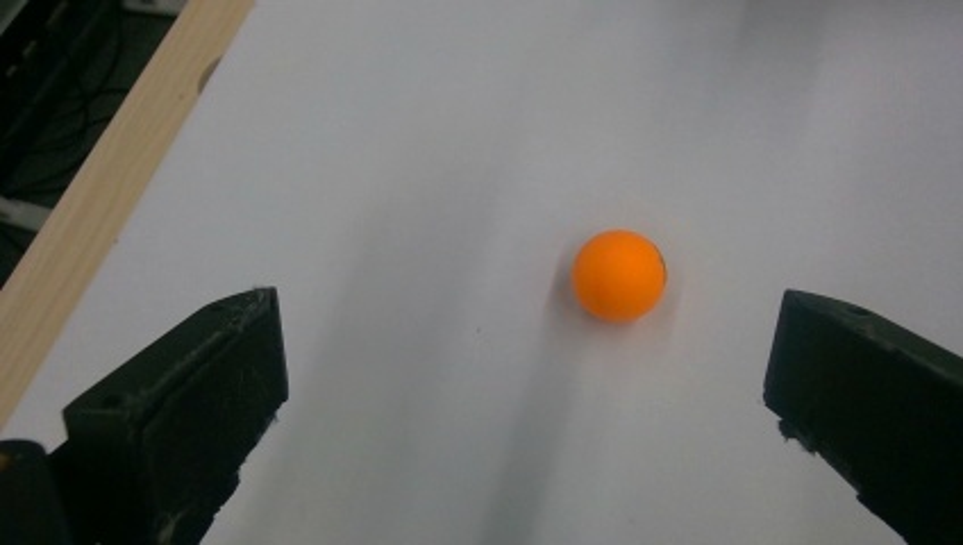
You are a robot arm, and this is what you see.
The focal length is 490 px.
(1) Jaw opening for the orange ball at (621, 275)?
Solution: 3.9 cm wide.
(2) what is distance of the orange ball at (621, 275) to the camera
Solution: The camera is 20.4 cm from the orange ball at (621, 275).
